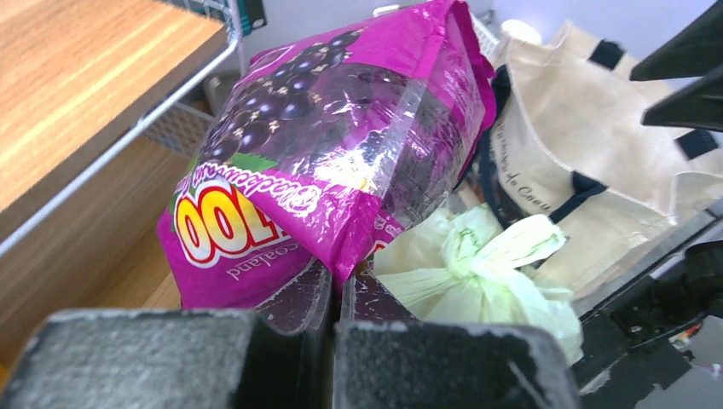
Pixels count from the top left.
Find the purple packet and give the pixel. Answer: <324, 153>
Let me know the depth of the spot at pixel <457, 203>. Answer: 627 mm
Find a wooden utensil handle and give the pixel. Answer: No wooden utensil handle in view, so I can't say.
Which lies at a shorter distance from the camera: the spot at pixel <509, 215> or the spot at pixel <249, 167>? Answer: the spot at pixel <249, 167>
